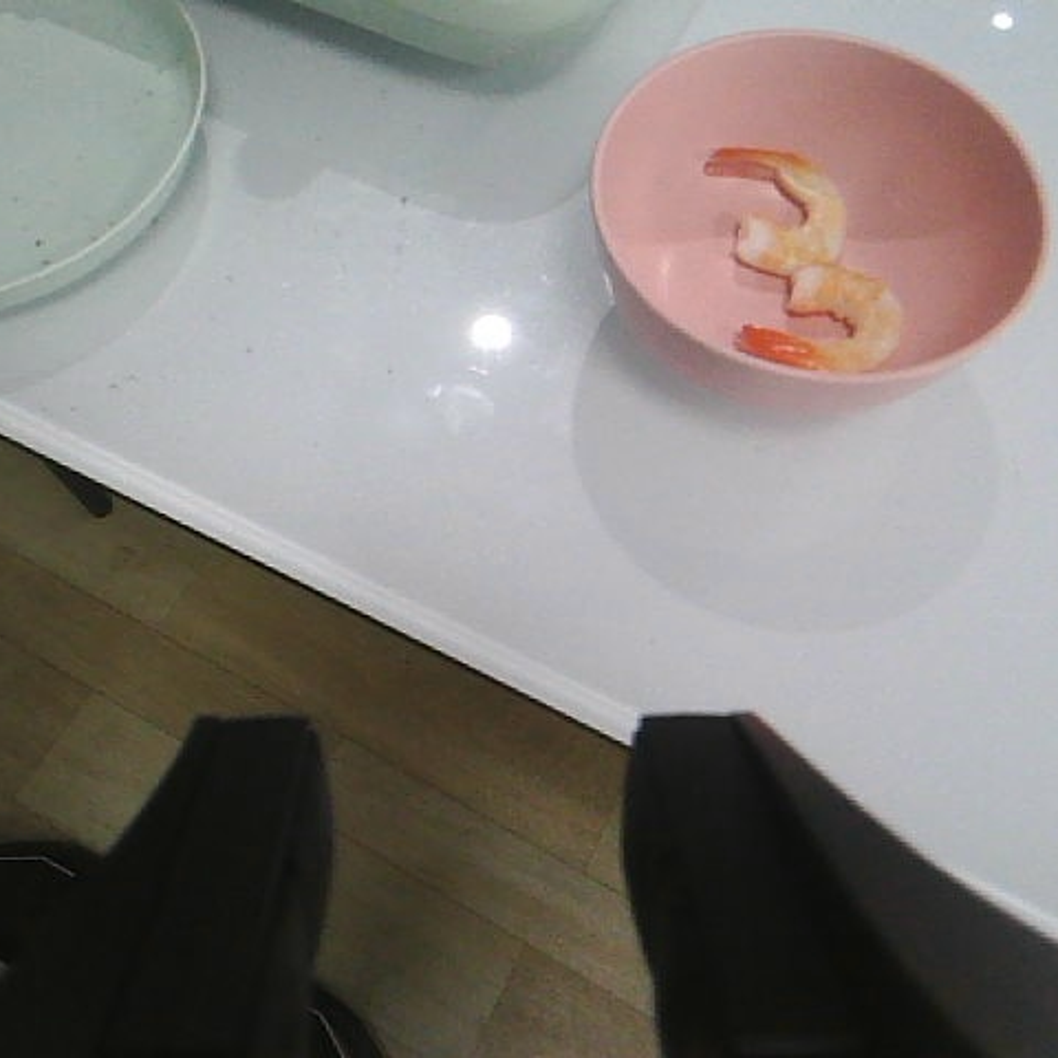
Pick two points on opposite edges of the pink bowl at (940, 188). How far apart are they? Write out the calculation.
Real size ≈ 13.6 cm
Edges: (608, 263), (1032, 169)
Size in the image = sqrt((1032 - 608)^2 + (263 - 169)^2) = 434 px
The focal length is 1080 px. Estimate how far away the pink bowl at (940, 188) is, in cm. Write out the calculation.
Distance from the camera = focal length * real size / size in the image = 1080 * 13.6 / 434 = 33.8 cm
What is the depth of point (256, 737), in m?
0.104
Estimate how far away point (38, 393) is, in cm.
36.2
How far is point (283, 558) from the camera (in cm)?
33.8
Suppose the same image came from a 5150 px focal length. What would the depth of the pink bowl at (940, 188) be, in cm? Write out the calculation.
Distance from the camera = focal length * real size / size in the image = 5150 * 13.6 / 434 = 161.4 cm
